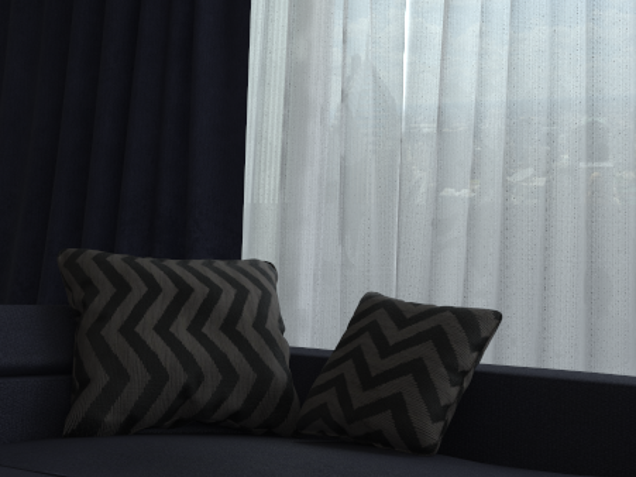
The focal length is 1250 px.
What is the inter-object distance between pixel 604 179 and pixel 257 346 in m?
1.08

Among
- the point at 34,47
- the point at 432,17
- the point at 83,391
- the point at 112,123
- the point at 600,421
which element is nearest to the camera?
the point at 600,421

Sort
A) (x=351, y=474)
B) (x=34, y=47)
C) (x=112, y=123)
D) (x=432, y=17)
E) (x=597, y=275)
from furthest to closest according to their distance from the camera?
(x=34, y=47)
(x=112, y=123)
(x=432, y=17)
(x=597, y=275)
(x=351, y=474)

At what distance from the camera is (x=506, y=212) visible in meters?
3.61

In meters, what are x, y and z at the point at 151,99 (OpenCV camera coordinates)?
(-0.60, -0.50, 4.48)

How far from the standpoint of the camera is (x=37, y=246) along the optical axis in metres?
4.82

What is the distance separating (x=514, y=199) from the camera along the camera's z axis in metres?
3.61

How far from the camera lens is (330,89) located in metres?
4.07

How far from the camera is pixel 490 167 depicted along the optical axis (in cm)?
372

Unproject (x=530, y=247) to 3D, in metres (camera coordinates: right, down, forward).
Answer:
(0.62, 0.03, 3.62)

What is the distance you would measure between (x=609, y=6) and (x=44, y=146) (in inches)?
91.5

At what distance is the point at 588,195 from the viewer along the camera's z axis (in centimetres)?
345

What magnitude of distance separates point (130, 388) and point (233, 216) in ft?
4.33

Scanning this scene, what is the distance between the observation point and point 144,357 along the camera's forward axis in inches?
119

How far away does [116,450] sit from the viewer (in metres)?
2.73

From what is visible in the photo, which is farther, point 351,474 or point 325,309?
point 325,309

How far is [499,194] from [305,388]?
890mm

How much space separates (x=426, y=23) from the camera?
3857mm

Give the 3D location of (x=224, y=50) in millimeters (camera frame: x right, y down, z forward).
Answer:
(-326, -652, 4310)

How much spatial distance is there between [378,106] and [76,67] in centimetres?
134

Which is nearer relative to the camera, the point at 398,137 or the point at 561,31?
the point at 561,31

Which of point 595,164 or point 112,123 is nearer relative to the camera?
point 595,164

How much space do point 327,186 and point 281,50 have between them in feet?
1.77
